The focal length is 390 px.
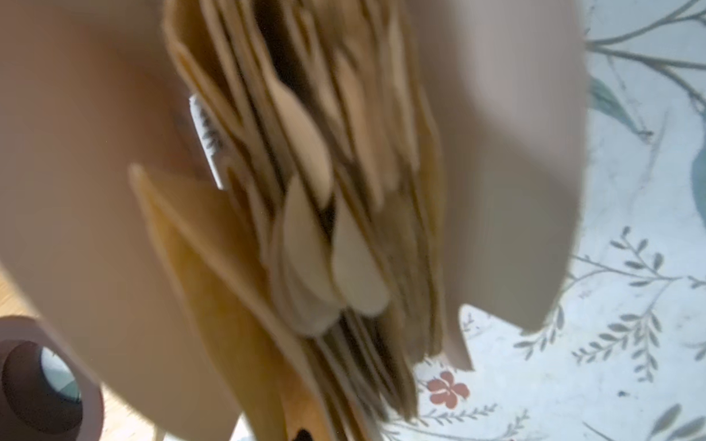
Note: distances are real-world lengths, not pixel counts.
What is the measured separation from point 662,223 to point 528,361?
6.4 centimetres

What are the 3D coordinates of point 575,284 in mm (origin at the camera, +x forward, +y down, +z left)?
(154, 22, -78)

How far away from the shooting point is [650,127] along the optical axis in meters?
0.150

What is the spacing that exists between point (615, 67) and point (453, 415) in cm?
12.9

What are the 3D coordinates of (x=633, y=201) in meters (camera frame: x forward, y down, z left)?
(0.152, -0.006, -0.095)

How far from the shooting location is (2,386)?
0.130m

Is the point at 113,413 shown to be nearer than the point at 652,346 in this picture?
Yes

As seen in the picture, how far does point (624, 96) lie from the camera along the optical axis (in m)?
0.148

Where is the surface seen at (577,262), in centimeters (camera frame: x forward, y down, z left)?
(15.4, 1.5, -7.9)

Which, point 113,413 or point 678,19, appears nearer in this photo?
point 113,413

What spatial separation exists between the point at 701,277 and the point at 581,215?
1.78 inches

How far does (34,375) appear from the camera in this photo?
5.62 inches

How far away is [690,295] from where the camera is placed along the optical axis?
15.7 cm

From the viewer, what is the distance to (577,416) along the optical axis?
6.29 inches

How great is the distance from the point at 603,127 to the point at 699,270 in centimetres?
5.8

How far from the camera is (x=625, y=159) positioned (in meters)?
0.150

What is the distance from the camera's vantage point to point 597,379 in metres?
0.158

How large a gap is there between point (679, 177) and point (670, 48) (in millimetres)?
40

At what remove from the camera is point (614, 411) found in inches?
6.30

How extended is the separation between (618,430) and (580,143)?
10.3 cm
